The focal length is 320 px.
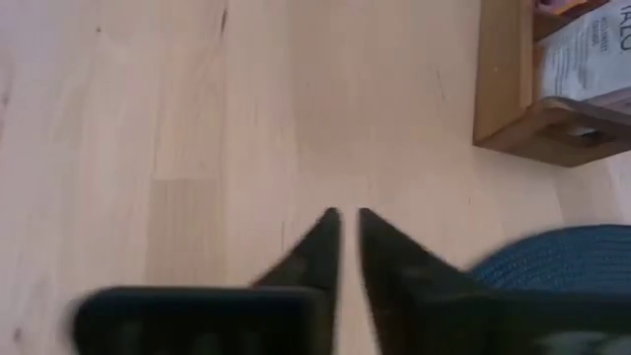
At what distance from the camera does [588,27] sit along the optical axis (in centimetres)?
19.8

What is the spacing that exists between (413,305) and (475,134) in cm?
20.1

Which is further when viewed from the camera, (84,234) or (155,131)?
(155,131)

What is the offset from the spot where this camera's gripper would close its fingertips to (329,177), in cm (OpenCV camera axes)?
(0.1, -1.7, 10.7)

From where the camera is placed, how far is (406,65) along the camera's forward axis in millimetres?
245

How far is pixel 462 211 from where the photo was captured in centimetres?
22.0

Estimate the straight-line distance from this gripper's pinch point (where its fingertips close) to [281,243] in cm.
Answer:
10.0

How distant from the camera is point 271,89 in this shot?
0.23 metres

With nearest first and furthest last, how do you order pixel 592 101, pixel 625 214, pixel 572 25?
pixel 592 101, pixel 572 25, pixel 625 214

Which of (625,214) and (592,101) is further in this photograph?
(625,214)

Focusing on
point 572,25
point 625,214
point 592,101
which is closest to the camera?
point 592,101

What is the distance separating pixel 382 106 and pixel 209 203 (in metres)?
0.14

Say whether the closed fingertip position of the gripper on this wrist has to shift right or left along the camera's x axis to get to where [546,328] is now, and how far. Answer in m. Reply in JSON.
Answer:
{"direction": "right", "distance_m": 0.016}

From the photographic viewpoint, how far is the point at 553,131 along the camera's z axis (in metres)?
0.20

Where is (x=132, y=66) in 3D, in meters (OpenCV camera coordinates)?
(-0.125, -0.076, 0.221)

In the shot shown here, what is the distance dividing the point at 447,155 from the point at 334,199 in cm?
8.9

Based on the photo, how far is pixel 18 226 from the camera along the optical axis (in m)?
0.19

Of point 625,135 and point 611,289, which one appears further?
point 611,289

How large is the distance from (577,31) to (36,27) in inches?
14.24

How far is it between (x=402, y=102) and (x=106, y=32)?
21.8cm

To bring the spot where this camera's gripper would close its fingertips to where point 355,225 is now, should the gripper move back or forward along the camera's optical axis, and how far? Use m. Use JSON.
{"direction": "forward", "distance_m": 0.101}

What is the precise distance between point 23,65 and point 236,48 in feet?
0.46

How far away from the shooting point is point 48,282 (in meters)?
0.18

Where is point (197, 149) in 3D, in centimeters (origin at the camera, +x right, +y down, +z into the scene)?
(-7.6, -1.7, 21.1)

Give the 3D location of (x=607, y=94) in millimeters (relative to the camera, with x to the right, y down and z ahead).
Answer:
(163, -45, 175)

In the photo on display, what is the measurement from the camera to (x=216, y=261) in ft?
0.64

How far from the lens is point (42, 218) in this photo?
18.9 centimetres
